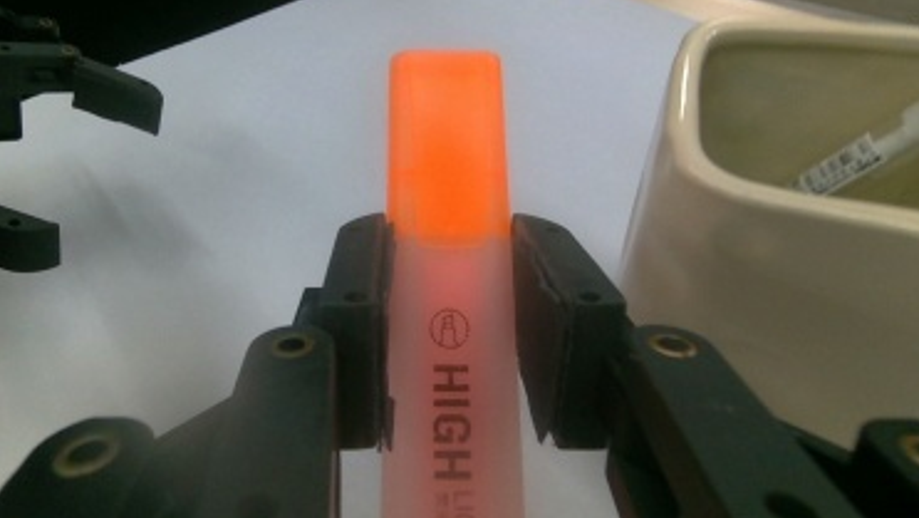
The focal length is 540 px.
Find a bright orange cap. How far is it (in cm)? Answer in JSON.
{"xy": [447, 182], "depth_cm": 8.5}
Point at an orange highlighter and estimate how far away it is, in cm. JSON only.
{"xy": [454, 444], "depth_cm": 7.5}
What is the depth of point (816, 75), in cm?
14.8
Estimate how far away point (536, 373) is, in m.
0.077
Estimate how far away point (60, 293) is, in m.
0.254
